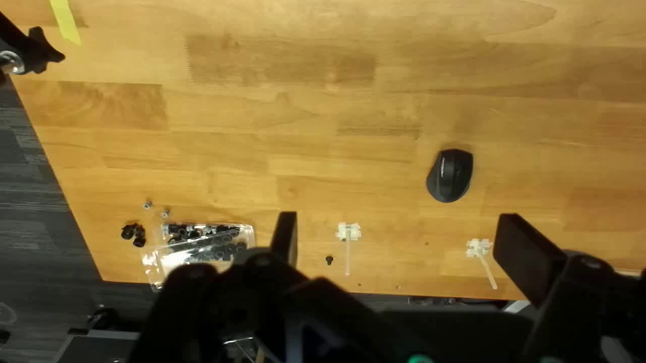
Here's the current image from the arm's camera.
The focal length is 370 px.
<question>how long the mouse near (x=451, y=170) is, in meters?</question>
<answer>0.094</answer>
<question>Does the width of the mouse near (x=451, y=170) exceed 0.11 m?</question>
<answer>nope</answer>
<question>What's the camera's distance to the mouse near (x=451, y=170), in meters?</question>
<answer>0.597</answer>
